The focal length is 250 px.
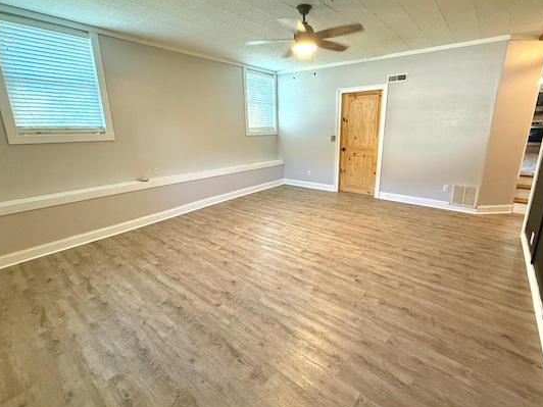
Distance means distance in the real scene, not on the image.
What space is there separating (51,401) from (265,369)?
1180 mm

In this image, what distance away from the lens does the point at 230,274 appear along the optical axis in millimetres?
2613

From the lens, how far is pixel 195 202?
470 centimetres

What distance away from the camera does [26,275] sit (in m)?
2.76

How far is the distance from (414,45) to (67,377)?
5345mm

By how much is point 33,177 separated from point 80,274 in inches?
53.6

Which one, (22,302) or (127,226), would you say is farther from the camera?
(127,226)

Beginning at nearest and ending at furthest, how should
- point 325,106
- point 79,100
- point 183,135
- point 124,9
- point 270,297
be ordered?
point 270,297
point 124,9
point 79,100
point 183,135
point 325,106

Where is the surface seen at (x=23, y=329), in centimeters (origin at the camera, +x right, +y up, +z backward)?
(-184, -94, -203)

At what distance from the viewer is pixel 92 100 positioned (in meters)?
3.38

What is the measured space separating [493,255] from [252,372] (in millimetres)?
2928

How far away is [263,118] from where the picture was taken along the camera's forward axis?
19.2 ft

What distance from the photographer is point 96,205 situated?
137 inches

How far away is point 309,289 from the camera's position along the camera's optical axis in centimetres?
233

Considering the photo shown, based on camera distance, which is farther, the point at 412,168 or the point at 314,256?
the point at 412,168

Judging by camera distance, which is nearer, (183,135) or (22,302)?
(22,302)

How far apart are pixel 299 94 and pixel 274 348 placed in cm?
523

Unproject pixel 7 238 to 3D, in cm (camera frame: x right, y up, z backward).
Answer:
(-285, -37, -293)

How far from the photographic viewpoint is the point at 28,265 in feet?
9.67

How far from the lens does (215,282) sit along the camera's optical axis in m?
2.50

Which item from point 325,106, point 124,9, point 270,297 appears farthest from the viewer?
point 325,106

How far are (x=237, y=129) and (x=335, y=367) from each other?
15.2ft

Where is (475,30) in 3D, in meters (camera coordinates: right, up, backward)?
(2.69, 2.29, -3.03)
